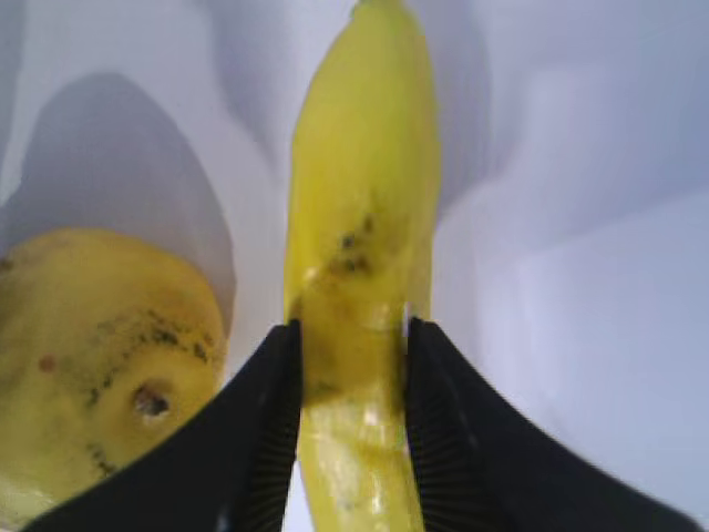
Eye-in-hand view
Input: Is the banana at pixel [360, 255]'s center x pixel coordinate greater than the pear at pixel [101, 365]'s?
Output: Yes
Input: Drag the pear at pixel [101, 365] horizontally toward the nearest side edge of the frame. Which of its sides is at the back, left or right?
Output: Right
